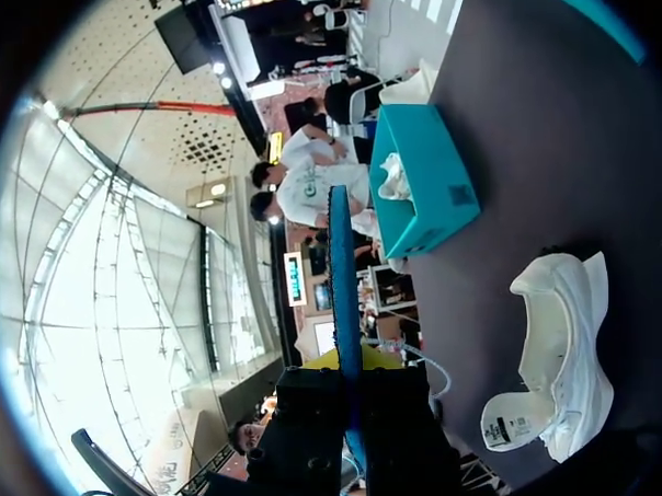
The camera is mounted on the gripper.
| true distance the spot at (267, 368) to the insole seen at (341, 266) (metres) | 7.7 |
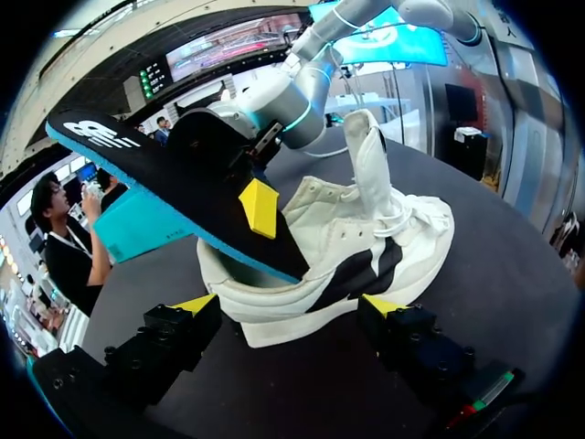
| true distance the spot at (175, 82) to the spot at (352, 244) (metres) | 8.0 |
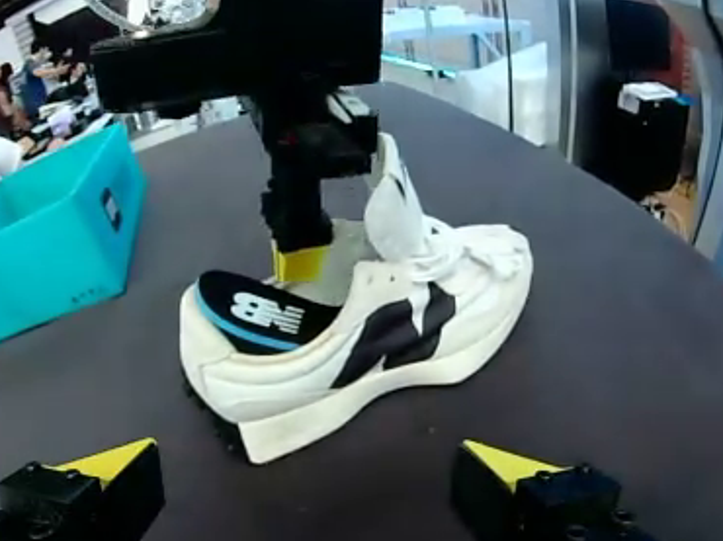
| true distance the spot at (184, 94) to the spot at (407, 155) (metres) | 0.5 |
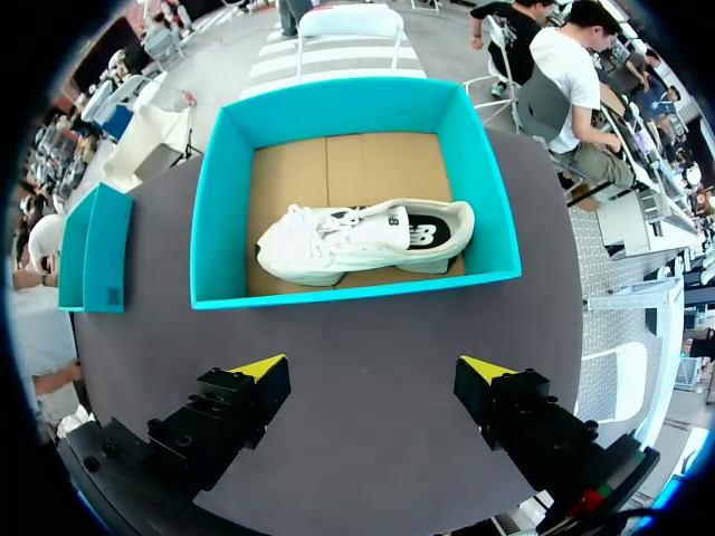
| true distance the white shoe seen at (358, 239) to the spot at (201, 245) (metres) | 0.2 |
